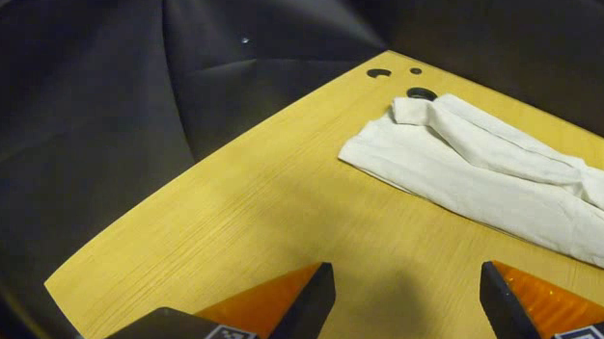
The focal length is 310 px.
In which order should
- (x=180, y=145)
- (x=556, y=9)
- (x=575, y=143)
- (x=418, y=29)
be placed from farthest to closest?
(x=180, y=145)
(x=418, y=29)
(x=575, y=143)
(x=556, y=9)

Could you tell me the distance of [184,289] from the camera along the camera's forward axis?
239 mm

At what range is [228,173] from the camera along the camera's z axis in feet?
1.116

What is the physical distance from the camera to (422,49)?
493 mm

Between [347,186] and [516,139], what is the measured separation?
26.5 centimetres

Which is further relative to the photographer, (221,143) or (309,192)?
(221,143)

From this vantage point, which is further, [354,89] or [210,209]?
[354,89]

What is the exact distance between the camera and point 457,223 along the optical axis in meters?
0.286

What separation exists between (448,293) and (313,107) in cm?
32.4

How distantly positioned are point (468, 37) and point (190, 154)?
63.8 cm

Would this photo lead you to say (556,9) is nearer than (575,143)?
Yes

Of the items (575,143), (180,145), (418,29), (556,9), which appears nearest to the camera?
(556,9)

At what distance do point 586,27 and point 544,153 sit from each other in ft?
0.746

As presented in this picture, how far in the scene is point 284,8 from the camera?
52.8cm

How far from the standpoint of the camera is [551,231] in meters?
0.245

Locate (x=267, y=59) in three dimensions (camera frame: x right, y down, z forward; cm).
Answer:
(-8.5, -25.7, 62.0)

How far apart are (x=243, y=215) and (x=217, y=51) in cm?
44.4

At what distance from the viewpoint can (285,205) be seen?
314mm

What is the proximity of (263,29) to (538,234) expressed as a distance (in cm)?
61.0

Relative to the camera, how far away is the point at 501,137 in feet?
1.213

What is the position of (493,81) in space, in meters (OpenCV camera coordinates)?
(0.329, -0.175, 0.442)

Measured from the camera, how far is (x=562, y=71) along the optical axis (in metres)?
0.329

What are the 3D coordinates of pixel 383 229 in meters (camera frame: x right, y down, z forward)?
(0.076, 0.068, 0.290)
